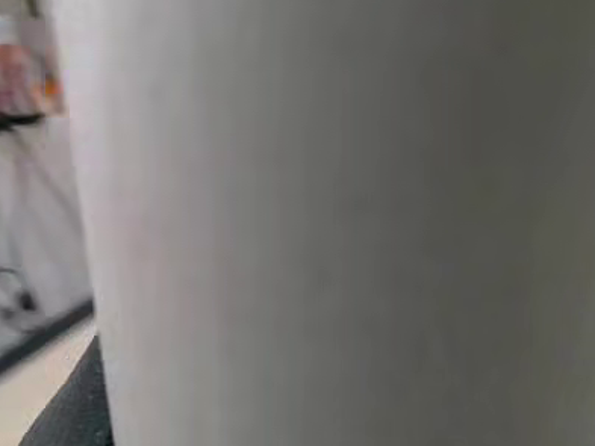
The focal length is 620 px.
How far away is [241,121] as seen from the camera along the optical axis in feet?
0.146

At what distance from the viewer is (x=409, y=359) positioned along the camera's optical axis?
5.0cm

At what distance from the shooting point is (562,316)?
0.172 ft

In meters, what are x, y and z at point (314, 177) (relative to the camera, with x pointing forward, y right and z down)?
(0.045, 0.001, -0.003)

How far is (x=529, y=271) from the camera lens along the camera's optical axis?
1.94 inches

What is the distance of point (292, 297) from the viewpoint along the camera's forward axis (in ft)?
0.158

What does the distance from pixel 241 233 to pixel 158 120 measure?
0.036ft

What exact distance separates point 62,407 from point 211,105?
45 millimetres

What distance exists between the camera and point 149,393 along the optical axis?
0.186 ft

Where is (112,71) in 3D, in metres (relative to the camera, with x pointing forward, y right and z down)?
(0.047, -0.015, -0.012)

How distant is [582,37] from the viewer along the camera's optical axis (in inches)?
1.71

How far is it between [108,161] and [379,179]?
0.023m

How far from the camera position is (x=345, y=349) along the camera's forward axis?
1.96 inches

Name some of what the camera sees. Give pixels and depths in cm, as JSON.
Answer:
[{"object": "white tube", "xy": [361, 224], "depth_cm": 4.6}]

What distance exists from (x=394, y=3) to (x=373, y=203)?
1.4cm
